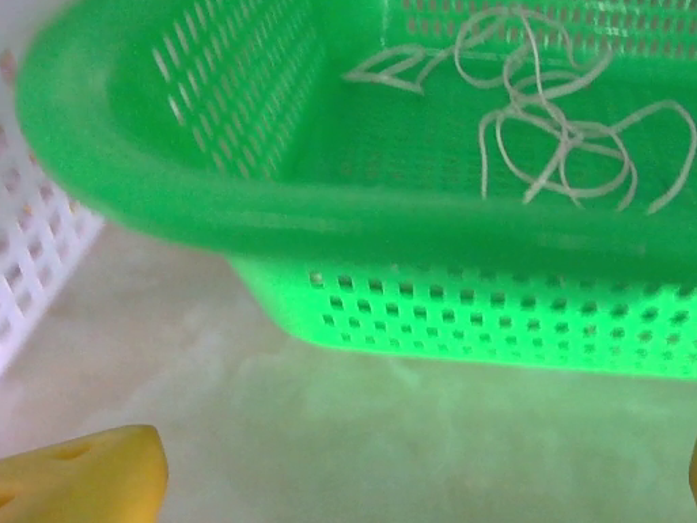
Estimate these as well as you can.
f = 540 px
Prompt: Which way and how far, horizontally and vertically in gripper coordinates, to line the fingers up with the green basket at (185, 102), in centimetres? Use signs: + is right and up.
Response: -7.1, 4.4

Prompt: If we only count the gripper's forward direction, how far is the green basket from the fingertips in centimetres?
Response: 9.1

